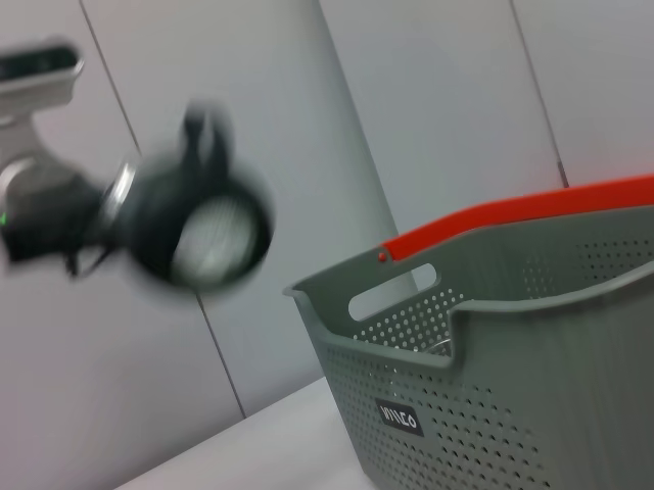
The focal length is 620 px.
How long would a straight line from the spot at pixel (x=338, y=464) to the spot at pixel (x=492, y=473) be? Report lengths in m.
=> 0.290 m
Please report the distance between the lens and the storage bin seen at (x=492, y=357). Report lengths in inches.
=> 12.5 in
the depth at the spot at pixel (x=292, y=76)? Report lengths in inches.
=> 37.1 in
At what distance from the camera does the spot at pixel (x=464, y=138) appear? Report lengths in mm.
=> 715 mm
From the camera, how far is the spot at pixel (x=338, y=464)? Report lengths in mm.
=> 624 mm
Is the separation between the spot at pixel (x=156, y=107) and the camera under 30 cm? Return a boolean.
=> false
